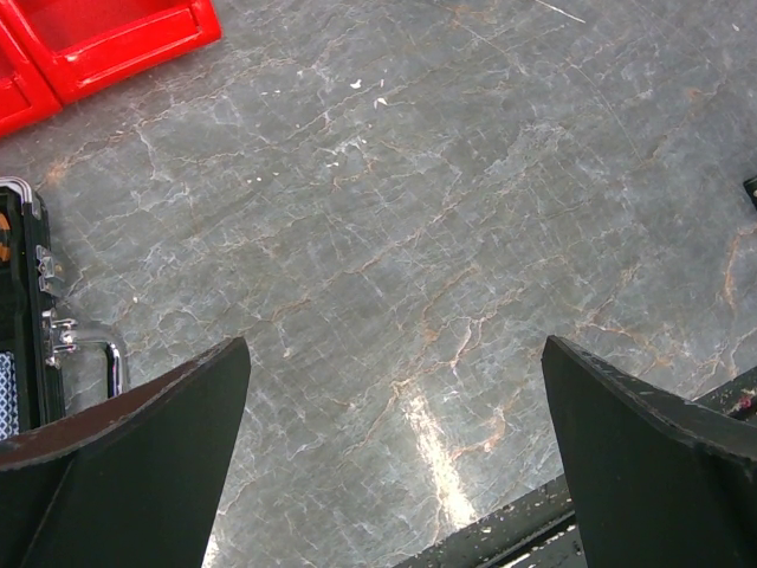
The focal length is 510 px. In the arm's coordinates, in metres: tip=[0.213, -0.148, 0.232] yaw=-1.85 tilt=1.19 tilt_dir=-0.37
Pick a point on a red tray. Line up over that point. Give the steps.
Red tray: pixel (92, 40)
Spot straight below the gripper: (322, 402)
Gap right in the image ≈ -0.165 m
Gap up in the image ≈ 0.225 m
Image right, in the arm's axes = (cos(yaw), sin(yaw)) = (cos(-1.85), sin(-1.85)) = (-0.276, -0.961)
Image up, in the arm's axes = (-sin(yaw), cos(yaw)) = (0.961, -0.276)
Move = gap right × image right + gap up × image up = -0.165 × (-0.276, -0.961) + 0.225 × (0.961, -0.276) = (0.262, 0.096) m
Goal = tip + move = (0.213, -0.148) + (0.262, 0.096) = (0.475, -0.052) m
Distance to move = √(0.262² + 0.096²) = 0.279 m
Already lined up (within 0.02 m)? 0.279 ≥ 0.02, so no
